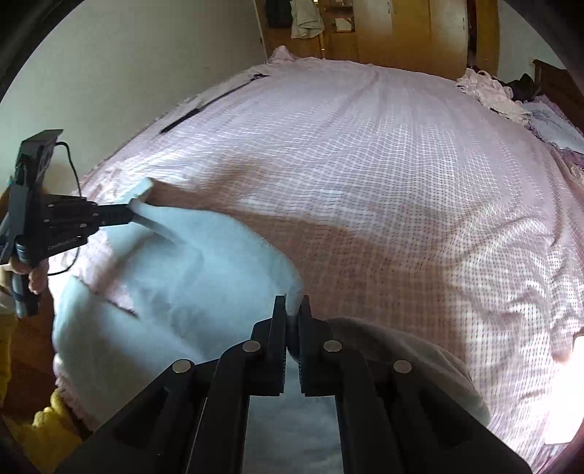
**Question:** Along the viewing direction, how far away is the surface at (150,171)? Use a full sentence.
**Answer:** The range from the camera to the surface at (150,171) is 16 in.

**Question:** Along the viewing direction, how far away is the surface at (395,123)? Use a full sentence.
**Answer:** The range from the camera to the surface at (395,123) is 15 in.

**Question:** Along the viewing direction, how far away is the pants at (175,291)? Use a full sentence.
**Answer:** The range from the camera to the pants at (175,291) is 9 in.

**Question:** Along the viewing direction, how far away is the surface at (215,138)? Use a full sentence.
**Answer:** The range from the camera to the surface at (215,138) is 18 in.

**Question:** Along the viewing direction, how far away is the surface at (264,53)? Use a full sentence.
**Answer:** The range from the camera to the surface at (264,53) is 97 in.

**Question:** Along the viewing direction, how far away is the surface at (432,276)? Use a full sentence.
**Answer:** The range from the camera to the surface at (432,276) is 8 in.

